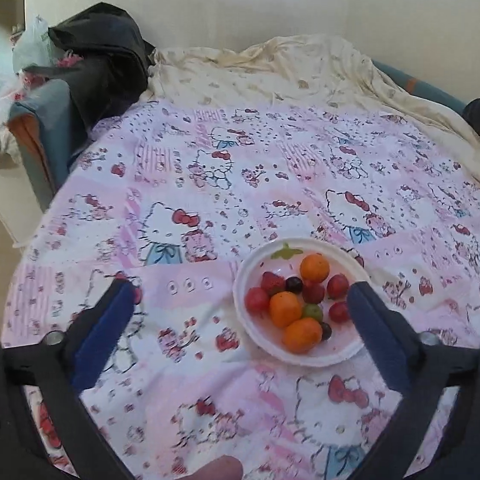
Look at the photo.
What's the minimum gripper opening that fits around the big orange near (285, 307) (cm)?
approximately 3.7cm
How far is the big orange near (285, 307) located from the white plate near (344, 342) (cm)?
approximately 9.5cm
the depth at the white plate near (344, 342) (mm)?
approximately 282mm
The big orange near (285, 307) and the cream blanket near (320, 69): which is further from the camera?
the cream blanket
